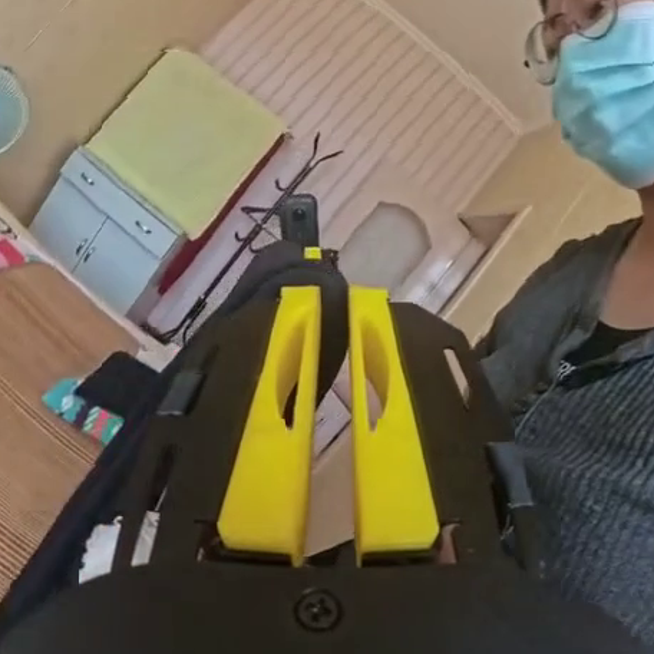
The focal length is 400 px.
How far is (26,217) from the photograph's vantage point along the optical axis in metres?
2.050

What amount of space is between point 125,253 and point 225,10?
1816mm

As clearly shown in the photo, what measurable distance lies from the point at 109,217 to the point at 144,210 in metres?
0.228

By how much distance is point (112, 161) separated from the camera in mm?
2173

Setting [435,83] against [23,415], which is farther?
[435,83]

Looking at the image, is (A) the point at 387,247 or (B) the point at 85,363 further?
(A) the point at 387,247

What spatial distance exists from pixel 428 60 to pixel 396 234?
56.55 inches

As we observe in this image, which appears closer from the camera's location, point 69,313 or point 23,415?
point 23,415

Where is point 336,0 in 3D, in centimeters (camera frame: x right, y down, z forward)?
(5.8, -251.3, 249.1)

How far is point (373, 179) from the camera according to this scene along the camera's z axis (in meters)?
2.792

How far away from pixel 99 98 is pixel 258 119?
99.5 centimetres

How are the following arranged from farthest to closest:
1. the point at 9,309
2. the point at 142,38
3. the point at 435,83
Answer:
the point at 435,83, the point at 142,38, the point at 9,309

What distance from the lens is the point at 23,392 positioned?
2.618ft

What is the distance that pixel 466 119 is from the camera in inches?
110.06

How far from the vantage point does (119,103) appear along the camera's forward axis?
6.942 feet

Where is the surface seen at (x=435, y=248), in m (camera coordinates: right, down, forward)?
(0.820, -0.587, 2.944)

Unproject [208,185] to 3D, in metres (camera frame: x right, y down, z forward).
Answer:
(-0.724, -0.849, 2.294)

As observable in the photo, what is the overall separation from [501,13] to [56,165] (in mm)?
2965

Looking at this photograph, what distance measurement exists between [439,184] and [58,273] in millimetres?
2591

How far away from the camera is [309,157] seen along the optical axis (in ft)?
8.765

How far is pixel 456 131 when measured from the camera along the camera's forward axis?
9.194 feet

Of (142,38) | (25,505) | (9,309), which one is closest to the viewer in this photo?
(25,505)

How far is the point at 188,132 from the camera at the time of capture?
7.279ft
